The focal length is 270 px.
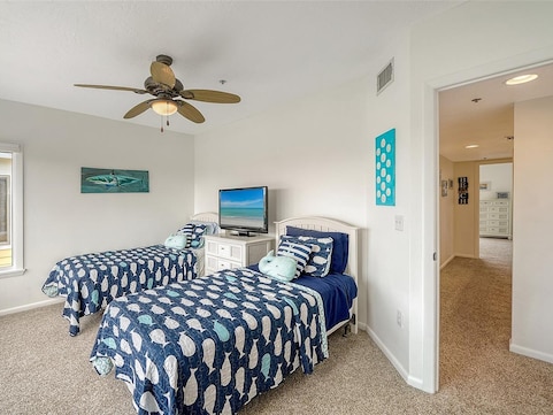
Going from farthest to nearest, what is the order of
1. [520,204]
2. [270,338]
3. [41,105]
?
1. [41,105]
2. [520,204]
3. [270,338]

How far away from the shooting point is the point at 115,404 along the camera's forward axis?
169 centimetres

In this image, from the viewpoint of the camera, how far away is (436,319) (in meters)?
2.00

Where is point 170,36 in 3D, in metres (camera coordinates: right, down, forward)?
(-0.79, -1.26, 1.91)

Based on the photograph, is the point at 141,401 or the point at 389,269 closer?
the point at 141,401

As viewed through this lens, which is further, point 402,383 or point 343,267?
point 343,267

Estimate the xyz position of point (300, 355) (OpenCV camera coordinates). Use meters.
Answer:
(0.16, 1.07, 1.98)

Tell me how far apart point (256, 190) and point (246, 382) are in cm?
227

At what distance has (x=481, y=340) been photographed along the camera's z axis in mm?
2766

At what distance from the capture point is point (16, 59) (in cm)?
208

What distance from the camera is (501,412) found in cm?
186

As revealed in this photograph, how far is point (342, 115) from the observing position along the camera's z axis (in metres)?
3.03

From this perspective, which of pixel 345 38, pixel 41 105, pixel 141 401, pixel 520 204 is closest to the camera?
pixel 141 401

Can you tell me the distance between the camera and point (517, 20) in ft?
5.50

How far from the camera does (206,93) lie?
209 centimetres

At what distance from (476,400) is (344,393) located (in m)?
0.86

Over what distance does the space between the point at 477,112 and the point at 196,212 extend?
414 centimetres

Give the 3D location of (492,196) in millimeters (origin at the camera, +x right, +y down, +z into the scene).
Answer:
(7282, -399, 10052)

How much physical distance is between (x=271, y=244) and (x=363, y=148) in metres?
1.60

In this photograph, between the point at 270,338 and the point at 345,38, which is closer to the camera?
the point at 270,338

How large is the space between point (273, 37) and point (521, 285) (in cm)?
293

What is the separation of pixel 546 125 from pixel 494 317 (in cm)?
209

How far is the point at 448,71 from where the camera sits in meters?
1.89
